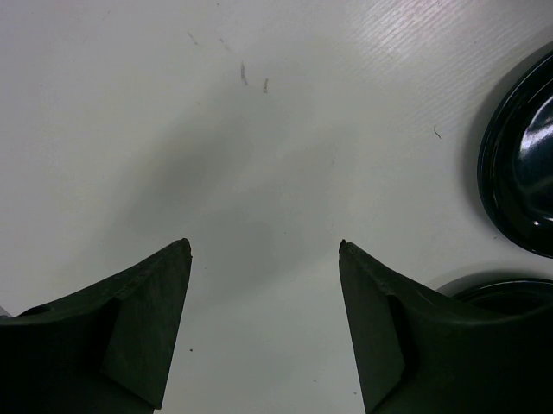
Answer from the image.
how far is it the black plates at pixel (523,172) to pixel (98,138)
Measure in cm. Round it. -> approx. 31 centimeters
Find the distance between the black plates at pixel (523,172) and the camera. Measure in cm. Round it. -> approx. 22 centimeters
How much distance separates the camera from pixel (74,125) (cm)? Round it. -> approx. 26 centimeters
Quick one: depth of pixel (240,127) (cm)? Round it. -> approx. 24 centimeters
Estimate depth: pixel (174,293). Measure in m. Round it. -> approx. 0.13 meters
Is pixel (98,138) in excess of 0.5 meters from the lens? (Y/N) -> N
